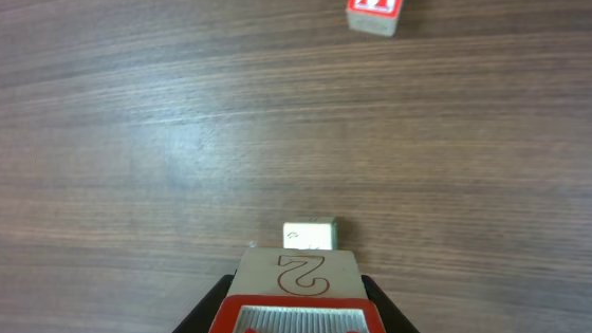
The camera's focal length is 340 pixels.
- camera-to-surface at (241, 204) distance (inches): 10.1
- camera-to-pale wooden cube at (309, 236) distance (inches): 8.4
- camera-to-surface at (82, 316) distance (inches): 11.5
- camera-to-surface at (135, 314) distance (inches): 11.0
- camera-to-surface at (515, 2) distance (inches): 8.4
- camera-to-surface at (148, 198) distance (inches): 10.8
